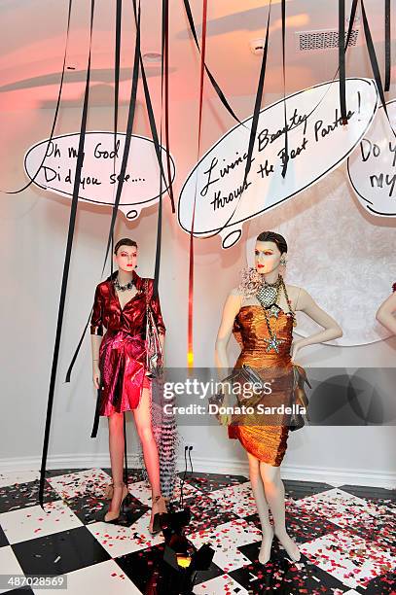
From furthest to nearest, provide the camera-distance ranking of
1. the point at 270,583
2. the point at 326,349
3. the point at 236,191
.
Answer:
the point at 326,349 → the point at 236,191 → the point at 270,583

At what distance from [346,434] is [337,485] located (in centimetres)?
30

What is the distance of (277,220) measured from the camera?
3.15m

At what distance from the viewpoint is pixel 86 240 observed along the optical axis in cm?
343

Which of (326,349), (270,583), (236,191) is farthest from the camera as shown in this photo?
(326,349)

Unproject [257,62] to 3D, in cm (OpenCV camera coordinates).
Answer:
(30, -119, 271)

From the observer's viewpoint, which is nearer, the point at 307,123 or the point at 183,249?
the point at 307,123

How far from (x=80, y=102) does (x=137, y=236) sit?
88 centimetres

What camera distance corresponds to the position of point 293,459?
3246 millimetres

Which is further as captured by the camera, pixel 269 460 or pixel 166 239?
pixel 166 239

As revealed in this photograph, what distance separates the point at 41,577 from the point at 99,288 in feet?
4.23

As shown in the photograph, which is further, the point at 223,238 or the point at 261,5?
the point at 223,238

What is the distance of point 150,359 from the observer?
2.58 m

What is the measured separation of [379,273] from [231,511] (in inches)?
60.4

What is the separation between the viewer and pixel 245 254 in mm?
3246

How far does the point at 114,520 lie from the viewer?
2.65 m

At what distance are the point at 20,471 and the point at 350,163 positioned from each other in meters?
2.67

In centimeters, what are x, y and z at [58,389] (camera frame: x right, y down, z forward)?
(-90, 59, 345)

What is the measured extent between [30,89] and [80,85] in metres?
0.33

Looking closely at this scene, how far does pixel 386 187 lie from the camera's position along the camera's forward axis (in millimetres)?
2523

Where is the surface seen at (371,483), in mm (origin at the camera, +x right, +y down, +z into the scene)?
(1007, 1084, 3104)

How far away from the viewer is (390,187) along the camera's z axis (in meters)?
2.51

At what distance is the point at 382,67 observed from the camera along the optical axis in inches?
105
